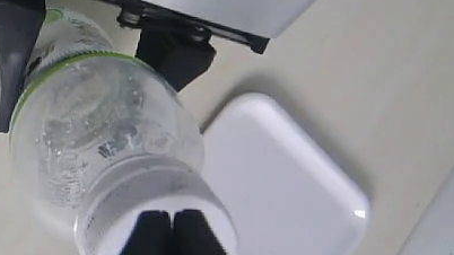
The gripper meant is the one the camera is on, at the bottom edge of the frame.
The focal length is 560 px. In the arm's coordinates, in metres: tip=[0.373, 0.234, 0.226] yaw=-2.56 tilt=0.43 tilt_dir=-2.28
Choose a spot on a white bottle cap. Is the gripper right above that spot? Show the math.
White bottle cap: pixel (137, 186)
Going straight down, the gripper lands at: (126, 198)
Error right in the image ≈ 0.001 m
Error up in the image ≈ 0.005 m
Image right, in the arm's axes = (cos(yaw), sin(yaw)) = (cos(-2.56), sin(-2.56)) = (-0.836, -0.549)
Image up, in the arm's axes = (-sin(yaw), cos(yaw)) = (0.549, -0.836)
Move = error right × image right + error up × image up = 0.001 × (-0.836, -0.549) + 0.005 × (0.549, -0.836) = (0.002, -0.005) m
New position = tip + move = (0.373, 0.234) + (0.002, -0.005) = (0.375, 0.229) m
Distance to move = √(0.002² + (-0.005)²) = 0.005 m
Lined up (within 0.02 m)? 0.005 < 0.02, so yes
